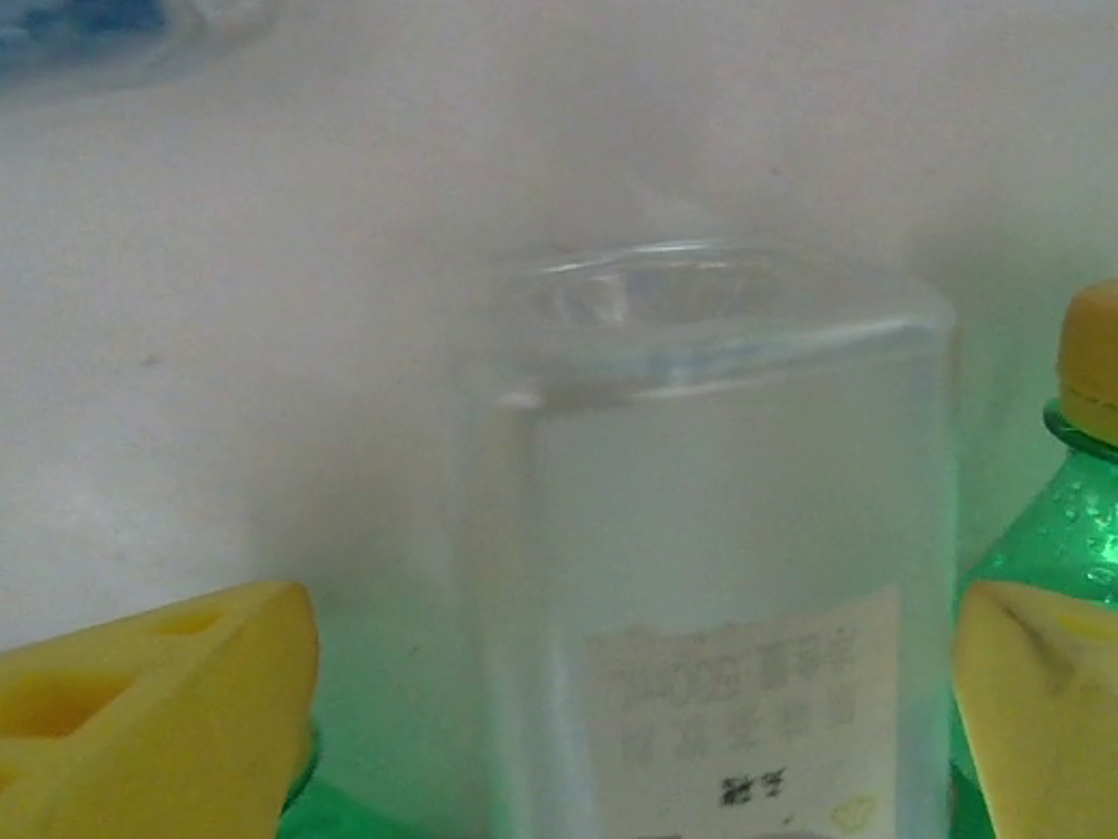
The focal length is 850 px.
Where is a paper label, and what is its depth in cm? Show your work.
Pixel: (753, 730)
Endpoints: (590, 713), (895, 713)
Size in pixels = 895 - 590 = 305 px
Real size: about 3.3 cm
Depth = focal length * real size / size in pixels = 850 * 3.3 / 305 = 9.2 cm
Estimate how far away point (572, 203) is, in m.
0.13
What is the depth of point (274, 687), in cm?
8.5
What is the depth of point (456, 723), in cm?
15.4
